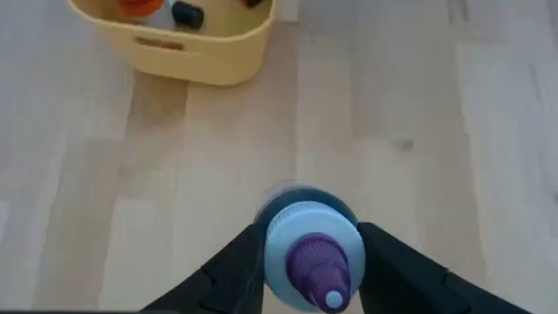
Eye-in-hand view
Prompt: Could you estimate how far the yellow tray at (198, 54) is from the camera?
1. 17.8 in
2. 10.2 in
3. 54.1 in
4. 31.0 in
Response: 2

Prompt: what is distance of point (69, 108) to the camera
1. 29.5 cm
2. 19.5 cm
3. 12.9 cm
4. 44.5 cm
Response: 1

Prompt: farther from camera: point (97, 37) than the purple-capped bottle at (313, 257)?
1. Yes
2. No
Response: 1

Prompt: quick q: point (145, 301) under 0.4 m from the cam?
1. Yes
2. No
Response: 1

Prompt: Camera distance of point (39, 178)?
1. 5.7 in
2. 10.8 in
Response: 2

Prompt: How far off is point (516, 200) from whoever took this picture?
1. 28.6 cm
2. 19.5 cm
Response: 1

